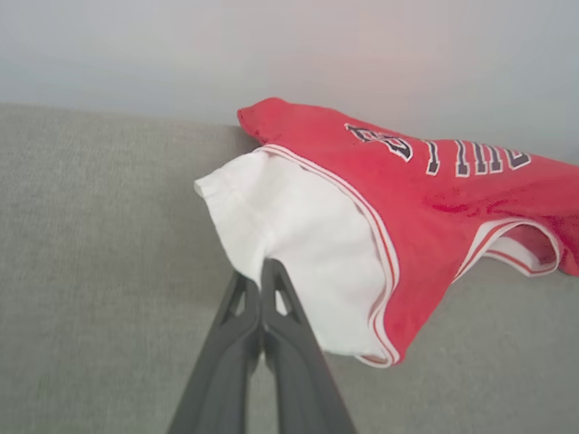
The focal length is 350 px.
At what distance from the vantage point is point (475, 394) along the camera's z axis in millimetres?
247

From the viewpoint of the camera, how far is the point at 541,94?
518 mm

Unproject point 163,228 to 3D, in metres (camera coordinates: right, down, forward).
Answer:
(-0.086, 0.008, 0.237)

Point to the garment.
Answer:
[311, 248]

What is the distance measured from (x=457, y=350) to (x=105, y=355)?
240mm

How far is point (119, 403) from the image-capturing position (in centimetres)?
17.2

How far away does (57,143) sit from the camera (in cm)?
25.4

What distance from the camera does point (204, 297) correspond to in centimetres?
21.8

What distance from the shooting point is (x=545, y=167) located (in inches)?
11.60

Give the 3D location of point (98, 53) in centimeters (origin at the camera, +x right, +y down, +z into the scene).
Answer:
(-20.8, -18.0, 37.8)

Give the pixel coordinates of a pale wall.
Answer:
(267, 27)

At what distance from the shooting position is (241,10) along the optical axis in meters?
0.365

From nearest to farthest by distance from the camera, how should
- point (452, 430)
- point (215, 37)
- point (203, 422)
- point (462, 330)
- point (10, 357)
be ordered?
point (203, 422), point (10, 357), point (452, 430), point (462, 330), point (215, 37)

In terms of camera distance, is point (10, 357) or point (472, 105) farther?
point (472, 105)

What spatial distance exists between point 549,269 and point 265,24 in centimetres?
37.4

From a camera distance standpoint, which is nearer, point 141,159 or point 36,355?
point 36,355

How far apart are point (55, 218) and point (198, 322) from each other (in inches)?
4.55

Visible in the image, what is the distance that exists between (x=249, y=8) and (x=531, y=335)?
402 millimetres

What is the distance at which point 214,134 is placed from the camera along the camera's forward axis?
0.315 meters
